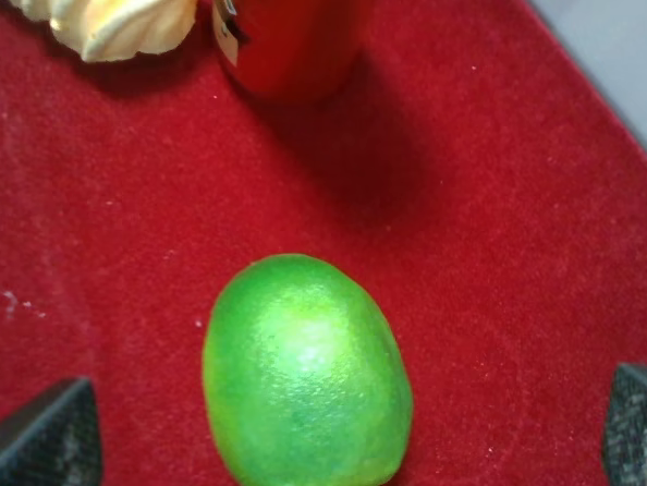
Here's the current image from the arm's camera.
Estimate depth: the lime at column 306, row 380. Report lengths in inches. 7.2 inches
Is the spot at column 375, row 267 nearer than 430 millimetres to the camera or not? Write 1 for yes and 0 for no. 1
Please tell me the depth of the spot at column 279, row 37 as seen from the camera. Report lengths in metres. 0.219 metres
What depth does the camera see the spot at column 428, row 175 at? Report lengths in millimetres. 272 millimetres
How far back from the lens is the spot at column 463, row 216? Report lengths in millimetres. 271 millimetres
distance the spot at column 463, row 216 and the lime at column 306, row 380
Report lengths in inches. 4.6 inches
